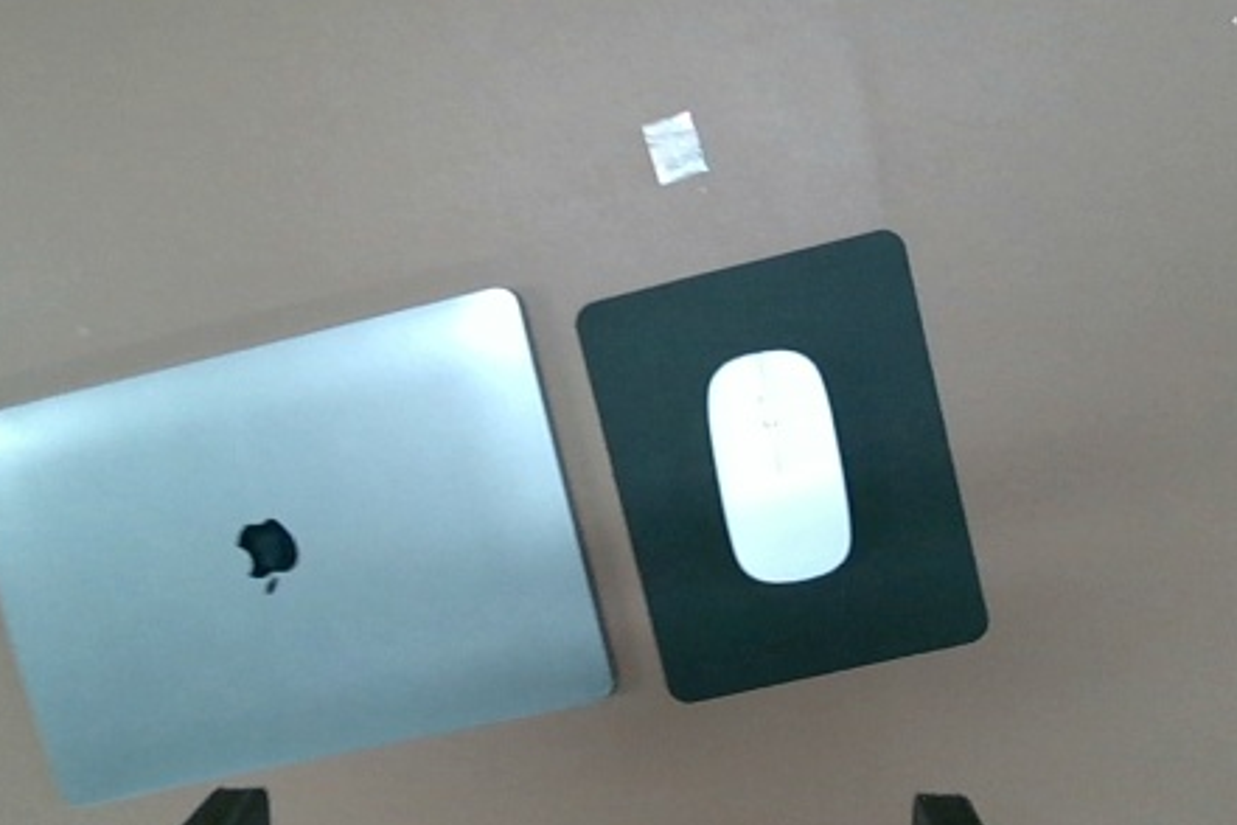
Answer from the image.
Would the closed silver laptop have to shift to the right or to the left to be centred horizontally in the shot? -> right
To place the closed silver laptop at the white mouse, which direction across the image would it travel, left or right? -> right
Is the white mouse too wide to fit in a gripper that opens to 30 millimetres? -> yes
